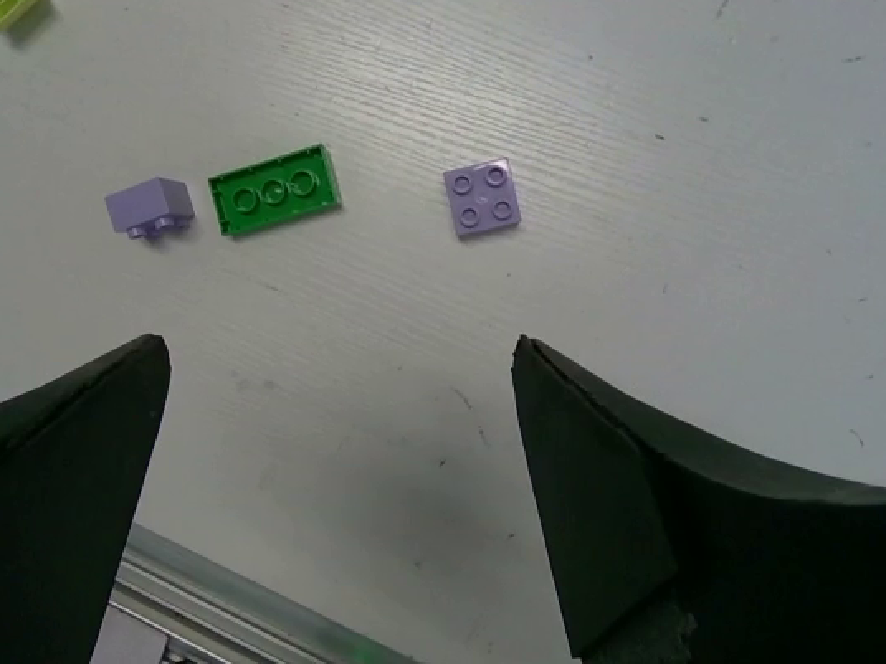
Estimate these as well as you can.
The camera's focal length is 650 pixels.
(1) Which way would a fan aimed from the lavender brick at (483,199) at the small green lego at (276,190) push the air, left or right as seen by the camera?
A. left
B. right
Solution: A
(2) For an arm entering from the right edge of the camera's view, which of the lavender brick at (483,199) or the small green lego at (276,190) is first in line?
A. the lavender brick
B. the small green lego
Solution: A
